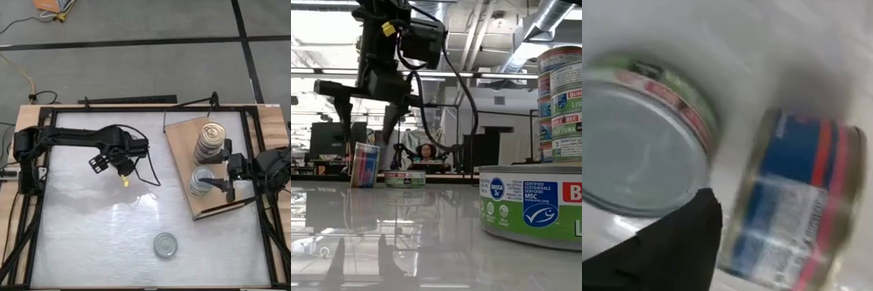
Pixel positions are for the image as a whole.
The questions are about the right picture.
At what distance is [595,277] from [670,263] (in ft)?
0.052

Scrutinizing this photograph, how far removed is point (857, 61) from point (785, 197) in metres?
0.083

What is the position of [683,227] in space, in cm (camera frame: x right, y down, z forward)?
(-1.0, 1.9, 8.2)

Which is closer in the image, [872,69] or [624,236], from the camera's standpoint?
[872,69]

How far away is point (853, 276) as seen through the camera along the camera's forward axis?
261 millimetres

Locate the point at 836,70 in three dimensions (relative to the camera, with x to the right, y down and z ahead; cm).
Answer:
(5.1, -3.5, 15.5)

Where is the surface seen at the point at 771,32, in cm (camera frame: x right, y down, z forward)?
(1.9, -5.0, 15.0)

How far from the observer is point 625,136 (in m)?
0.157

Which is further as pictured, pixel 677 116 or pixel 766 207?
pixel 677 116

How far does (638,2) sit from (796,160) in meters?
0.098

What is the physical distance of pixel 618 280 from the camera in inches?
2.37

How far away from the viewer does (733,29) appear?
0.501 ft

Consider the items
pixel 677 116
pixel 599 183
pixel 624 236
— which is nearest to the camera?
pixel 677 116

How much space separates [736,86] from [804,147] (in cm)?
6.8

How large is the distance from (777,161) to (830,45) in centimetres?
7.0

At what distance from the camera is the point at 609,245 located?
0.272 meters

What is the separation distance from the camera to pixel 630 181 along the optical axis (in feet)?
0.571

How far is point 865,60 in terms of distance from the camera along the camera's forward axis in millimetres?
150

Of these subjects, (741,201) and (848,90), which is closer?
(741,201)

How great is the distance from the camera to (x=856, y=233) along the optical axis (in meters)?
0.227

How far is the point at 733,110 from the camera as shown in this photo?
179 mm

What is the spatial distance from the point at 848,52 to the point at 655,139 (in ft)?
0.307

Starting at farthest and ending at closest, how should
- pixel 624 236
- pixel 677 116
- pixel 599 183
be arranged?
1. pixel 624 236
2. pixel 599 183
3. pixel 677 116
